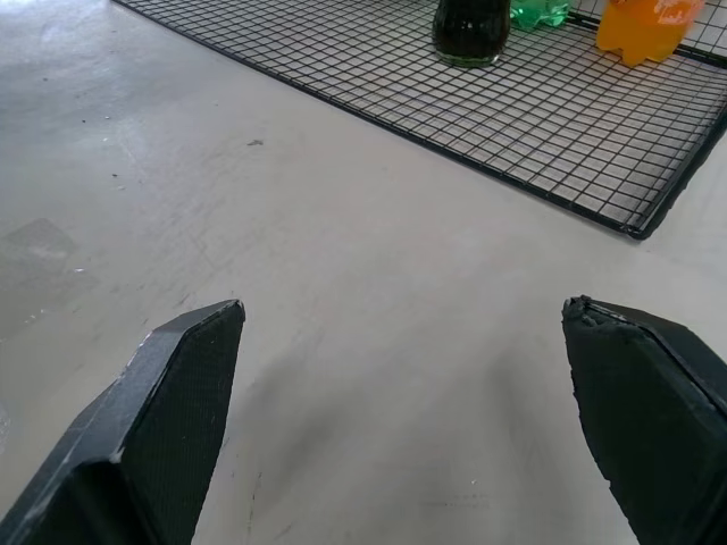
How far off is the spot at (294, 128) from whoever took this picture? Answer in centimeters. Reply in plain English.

The spot at (294, 128) has a depth from the camera of 25.6 cm.

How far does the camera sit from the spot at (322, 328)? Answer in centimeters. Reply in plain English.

The z-distance from the camera to the spot at (322, 328) is 15.9 cm.

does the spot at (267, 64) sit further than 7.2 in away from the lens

yes

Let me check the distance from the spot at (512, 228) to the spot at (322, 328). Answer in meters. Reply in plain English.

The spot at (512, 228) and the spot at (322, 328) sit about 0.098 m from each other.

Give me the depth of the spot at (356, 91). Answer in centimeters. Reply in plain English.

Seen from the camera, the spot at (356, 91) lies at a depth of 29.2 cm.

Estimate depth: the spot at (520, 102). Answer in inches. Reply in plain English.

From the viewpoint of this photo, the spot at (520, 102) is 11.4 in away.

